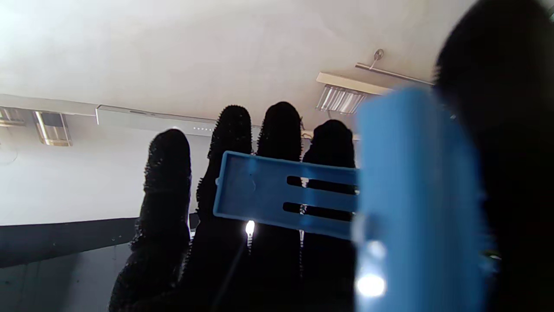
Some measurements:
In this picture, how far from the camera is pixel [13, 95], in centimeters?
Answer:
48.8 cm
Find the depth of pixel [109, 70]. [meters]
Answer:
0.514 m
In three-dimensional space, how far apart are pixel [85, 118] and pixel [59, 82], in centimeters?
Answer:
9.4 cm
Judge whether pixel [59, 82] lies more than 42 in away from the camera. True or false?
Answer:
False
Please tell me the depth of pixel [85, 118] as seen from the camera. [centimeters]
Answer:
56.3 cm
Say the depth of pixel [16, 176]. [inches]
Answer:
24.7 in
